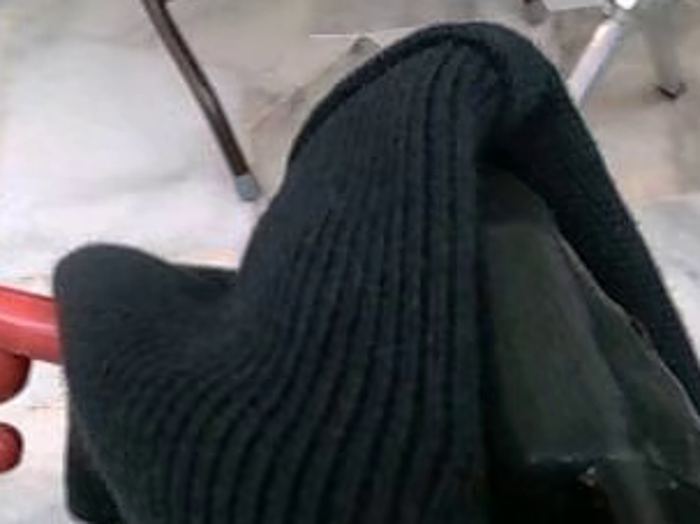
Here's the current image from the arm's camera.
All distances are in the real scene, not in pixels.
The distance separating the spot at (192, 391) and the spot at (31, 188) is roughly 0.998 m.
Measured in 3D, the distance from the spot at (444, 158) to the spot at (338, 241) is 0.011 m.
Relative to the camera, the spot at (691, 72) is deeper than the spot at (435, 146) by 1.046 m.
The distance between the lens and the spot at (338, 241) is 0.068 m.
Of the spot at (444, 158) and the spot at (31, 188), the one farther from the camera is the spot at (31, 188).
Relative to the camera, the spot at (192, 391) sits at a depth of 0.066 m.
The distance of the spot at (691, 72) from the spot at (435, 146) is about 1.142 m.
